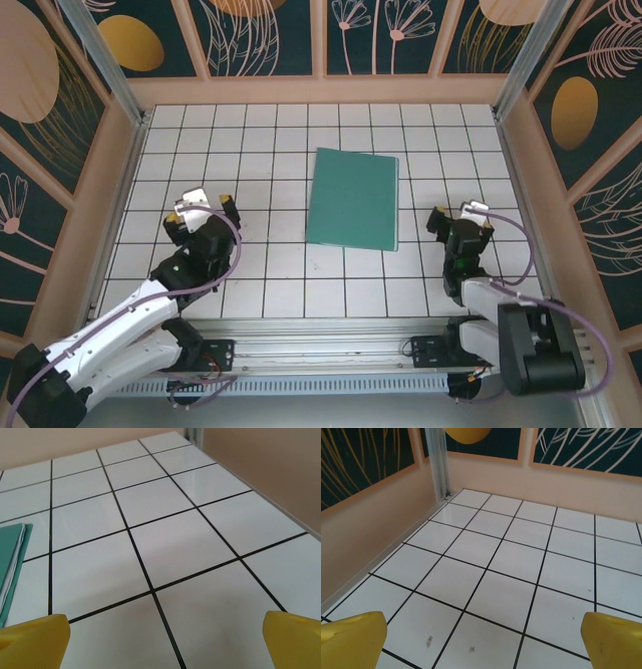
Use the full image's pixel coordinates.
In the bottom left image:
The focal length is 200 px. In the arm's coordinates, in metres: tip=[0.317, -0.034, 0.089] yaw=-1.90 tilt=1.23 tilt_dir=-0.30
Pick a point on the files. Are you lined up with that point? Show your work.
Files: pixel (16, 553)
Going straight down, the gripper lands at: (173, 668)
Error right in the image ≈ -0.188 m
Error up in the image ≈ 0.126 m
Image right, in the arm's axes = (cos(yaw), sin(yaw)) = (cos(-1.90), sin(-1.90)) = (-0.323, -0.946)
Image up, in the arm's axes = (-sin(yaw), cos(yaw)) = (0.946, -0.323)
Move = error right × image right + error up × image up = -0.188 × (-0.323, -0.946) + 0.126 × (0.946, -0.323) = (0.180, 0.137) m
Goal = tip + move = (0.317, -0.034) + (0.180, 0.137) = (0.497, 0.103) m
Distance to move = √(0.180² + 0.137²) = 0.226 m
Lined up (within 0.02 m)? 0.226 ≥ 0.02, so no
